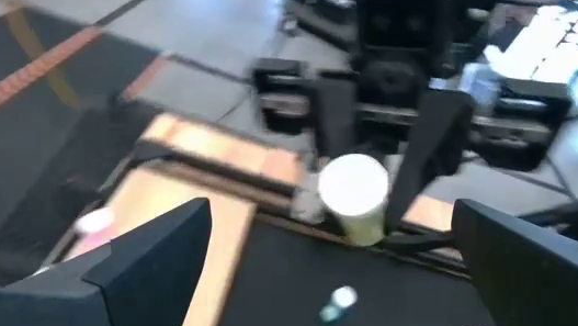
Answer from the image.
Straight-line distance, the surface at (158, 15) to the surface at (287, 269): 2.8 metres.
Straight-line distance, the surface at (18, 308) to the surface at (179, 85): 2.3 metres.
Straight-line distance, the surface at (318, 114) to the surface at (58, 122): 1.9 metres.
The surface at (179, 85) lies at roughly 2.2 metres from the camera.
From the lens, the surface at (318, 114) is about 0.2 metres away.
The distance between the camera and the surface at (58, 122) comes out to 1.7 metres.
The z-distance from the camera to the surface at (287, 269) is 0.6 metres.
